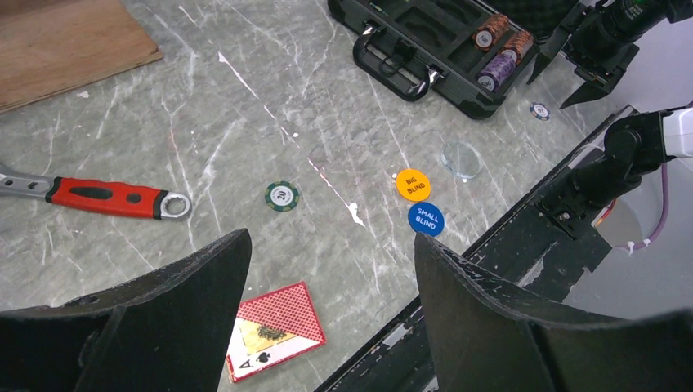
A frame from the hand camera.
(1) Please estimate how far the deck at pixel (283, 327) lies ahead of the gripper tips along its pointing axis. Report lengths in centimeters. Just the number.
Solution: 3.5
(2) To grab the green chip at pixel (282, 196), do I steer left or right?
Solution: left
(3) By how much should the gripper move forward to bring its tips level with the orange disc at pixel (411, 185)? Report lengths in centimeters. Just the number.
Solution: 23.2
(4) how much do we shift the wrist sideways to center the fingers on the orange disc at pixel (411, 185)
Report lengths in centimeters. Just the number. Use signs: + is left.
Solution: -9.3
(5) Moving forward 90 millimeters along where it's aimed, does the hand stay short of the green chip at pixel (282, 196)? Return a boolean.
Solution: True
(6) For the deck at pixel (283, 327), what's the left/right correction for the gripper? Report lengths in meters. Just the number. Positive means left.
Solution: +0.054
